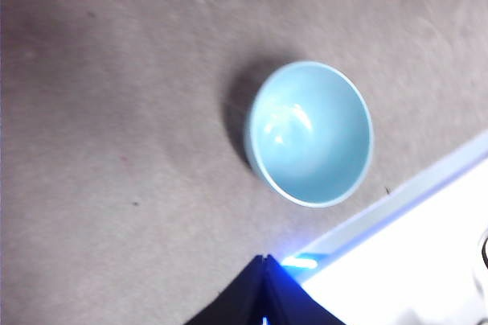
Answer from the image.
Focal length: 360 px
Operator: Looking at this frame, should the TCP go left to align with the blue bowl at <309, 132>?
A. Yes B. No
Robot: B.
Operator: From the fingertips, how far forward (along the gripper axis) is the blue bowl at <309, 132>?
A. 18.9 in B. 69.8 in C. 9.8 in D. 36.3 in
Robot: C.
